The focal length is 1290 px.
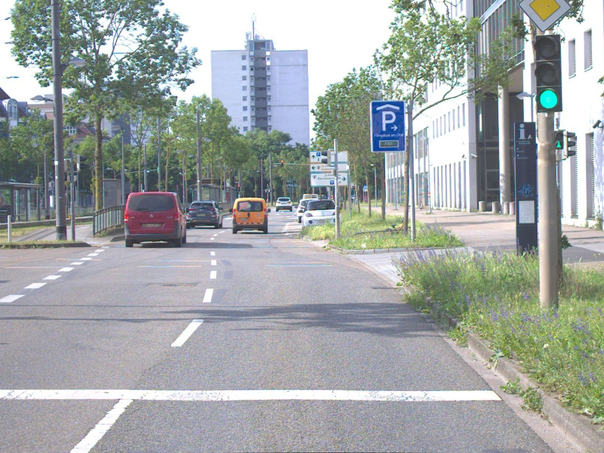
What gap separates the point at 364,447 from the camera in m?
8.08

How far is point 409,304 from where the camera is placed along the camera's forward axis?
61.9 feet

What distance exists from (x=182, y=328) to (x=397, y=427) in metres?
6.98

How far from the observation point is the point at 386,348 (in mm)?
13346

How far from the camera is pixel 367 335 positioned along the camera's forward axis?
14629mm

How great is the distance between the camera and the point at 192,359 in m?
12.5

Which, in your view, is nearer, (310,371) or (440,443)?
(440,443)

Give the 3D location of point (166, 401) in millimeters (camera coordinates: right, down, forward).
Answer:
(-1030, 1323, 9864)

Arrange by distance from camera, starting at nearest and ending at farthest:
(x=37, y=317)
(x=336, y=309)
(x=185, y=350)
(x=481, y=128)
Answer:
(x=185, y=350) → (x=37, y=317) → (x=336, y=309) → (x=481, y=128)

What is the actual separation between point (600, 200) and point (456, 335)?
30.9 m

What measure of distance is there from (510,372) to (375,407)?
1.96 meters

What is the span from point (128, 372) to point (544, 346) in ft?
11.9

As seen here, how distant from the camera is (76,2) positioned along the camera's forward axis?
170ft

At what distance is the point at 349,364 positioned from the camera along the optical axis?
1208 cm

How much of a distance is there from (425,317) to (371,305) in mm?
1978

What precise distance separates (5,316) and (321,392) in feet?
26.0

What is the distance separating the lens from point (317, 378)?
11.1 meters

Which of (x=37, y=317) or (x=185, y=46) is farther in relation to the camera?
(x=185, y=46)

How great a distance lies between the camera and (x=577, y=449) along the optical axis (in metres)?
7.99

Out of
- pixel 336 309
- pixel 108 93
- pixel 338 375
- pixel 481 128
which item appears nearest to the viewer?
pixel 338 375

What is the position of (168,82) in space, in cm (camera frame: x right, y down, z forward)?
(-597, -641, 5810)

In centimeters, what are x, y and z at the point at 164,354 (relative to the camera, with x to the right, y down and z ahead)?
(-137, 126, 1283)

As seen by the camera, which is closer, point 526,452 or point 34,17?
point 526,452
